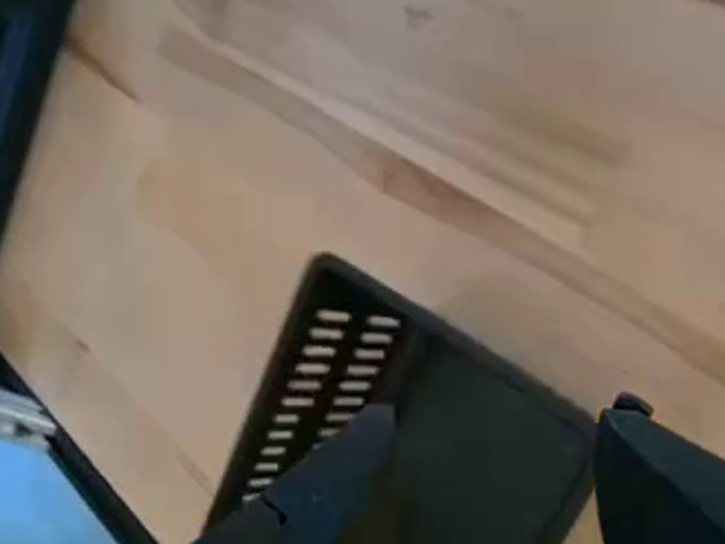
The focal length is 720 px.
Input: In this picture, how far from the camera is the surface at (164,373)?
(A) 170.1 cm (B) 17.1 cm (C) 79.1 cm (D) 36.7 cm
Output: (D) 36.7 cm
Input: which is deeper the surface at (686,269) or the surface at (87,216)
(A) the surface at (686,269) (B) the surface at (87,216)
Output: (B) the surface at (87,216)
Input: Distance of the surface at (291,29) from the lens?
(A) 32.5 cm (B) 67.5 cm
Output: (A) 32.5 cm
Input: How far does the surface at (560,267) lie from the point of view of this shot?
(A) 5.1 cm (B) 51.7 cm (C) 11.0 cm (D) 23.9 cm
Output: (D) 23.9 cm
